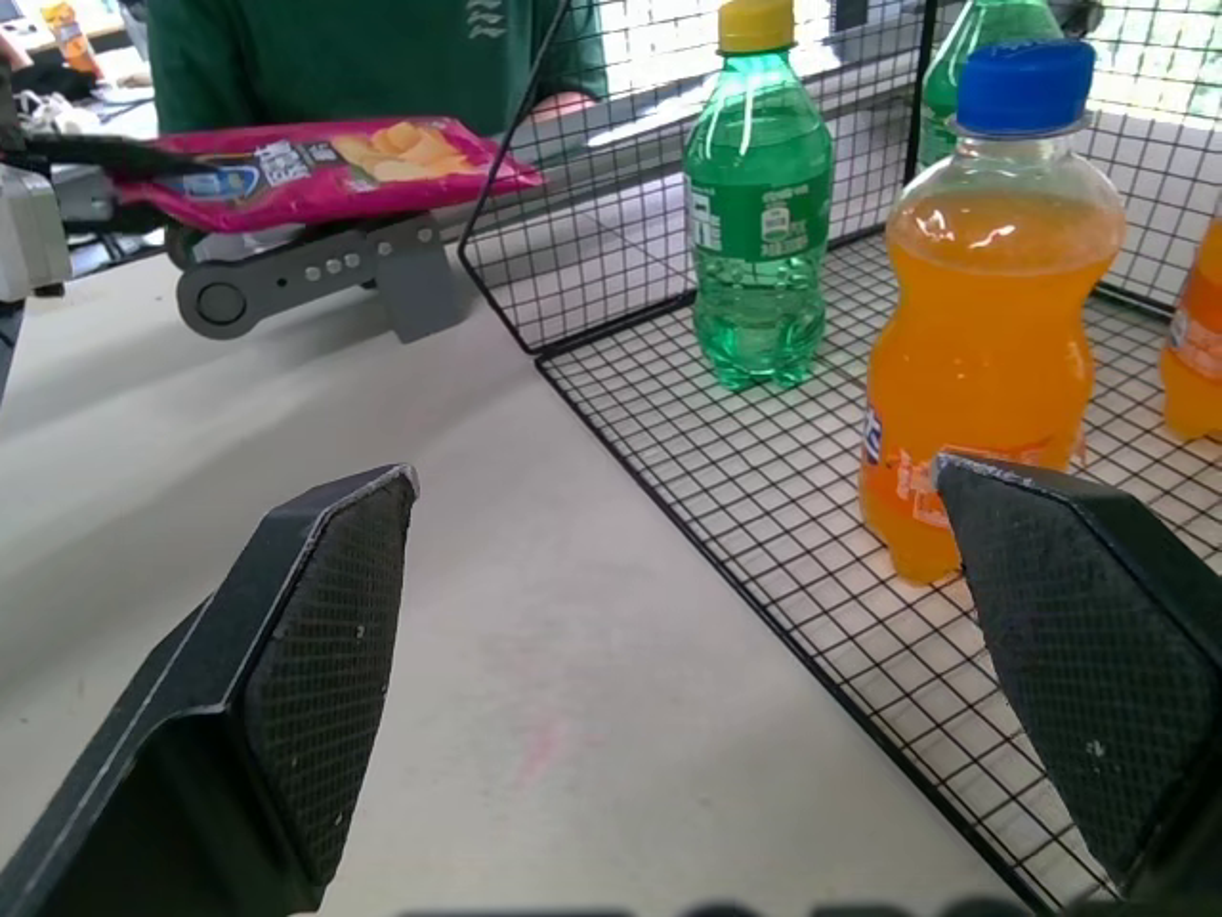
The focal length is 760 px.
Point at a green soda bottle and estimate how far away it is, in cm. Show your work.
Location: (757, 201)
Edges: (690, 195), (831, 195)
Size in pixels = 831 - 690 = 141 px
Real size ≈ 6.0 cm
Depth = focal length * real size / size in pixels = 760 * 6.0 / 141 = 32.3 cm
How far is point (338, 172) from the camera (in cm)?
40.7
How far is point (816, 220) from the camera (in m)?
0.32
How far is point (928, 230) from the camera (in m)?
0.20
